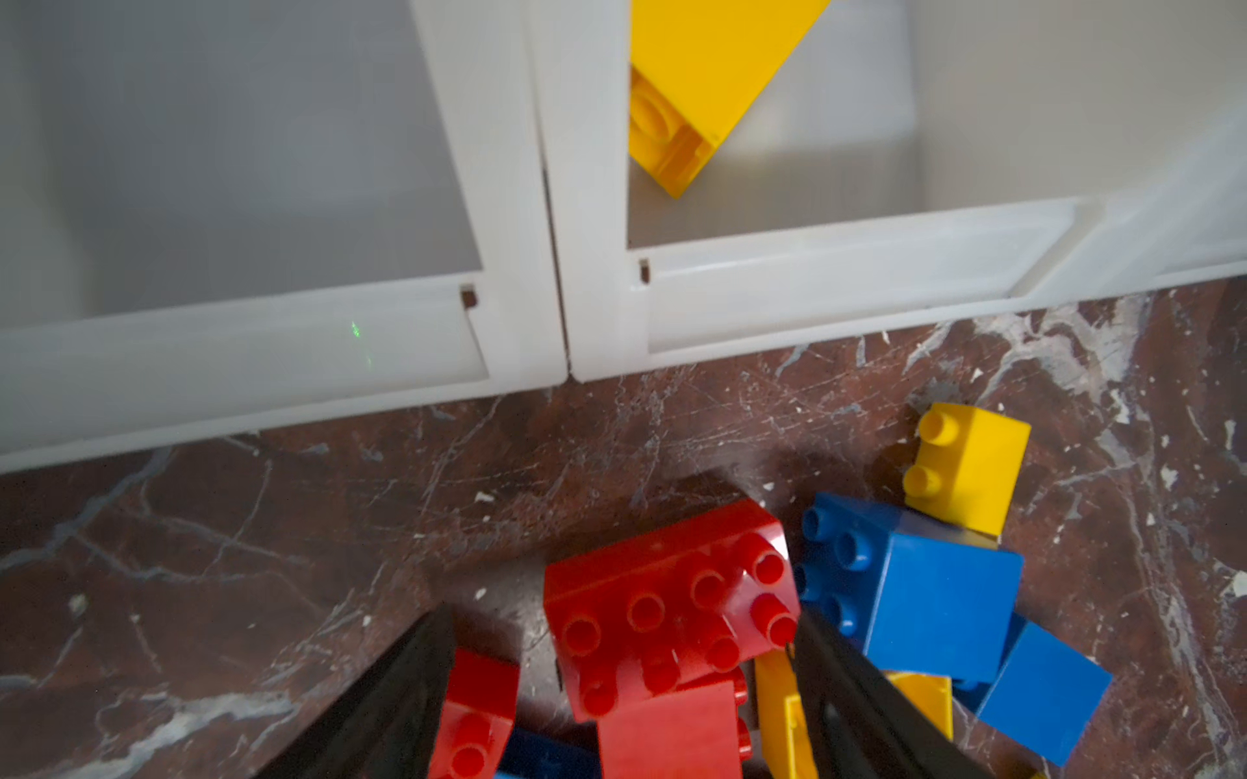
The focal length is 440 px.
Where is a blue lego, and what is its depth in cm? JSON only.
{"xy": [1041, 699], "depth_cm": 13.4}
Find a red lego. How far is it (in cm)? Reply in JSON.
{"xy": [673, 604], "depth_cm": 11.2}
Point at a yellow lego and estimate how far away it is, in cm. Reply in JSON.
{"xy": [963, 474], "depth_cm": 12.4}
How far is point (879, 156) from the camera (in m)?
0.127
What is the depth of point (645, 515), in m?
0.129
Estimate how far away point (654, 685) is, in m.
0.109
